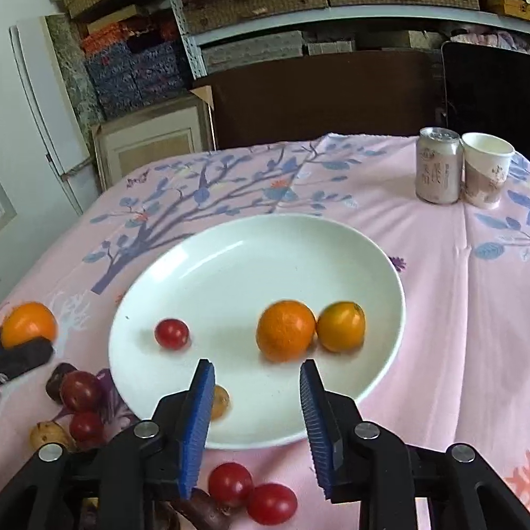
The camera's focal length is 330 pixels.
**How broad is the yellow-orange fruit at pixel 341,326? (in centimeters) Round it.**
4 cm

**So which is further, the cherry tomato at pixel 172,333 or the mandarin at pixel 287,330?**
the cherry tomato

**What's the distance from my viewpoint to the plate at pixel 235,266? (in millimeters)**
349 mm

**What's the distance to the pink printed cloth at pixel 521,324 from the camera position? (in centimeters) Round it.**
21 cm

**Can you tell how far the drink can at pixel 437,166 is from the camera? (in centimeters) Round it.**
34 cm

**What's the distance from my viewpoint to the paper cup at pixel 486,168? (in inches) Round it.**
12 in

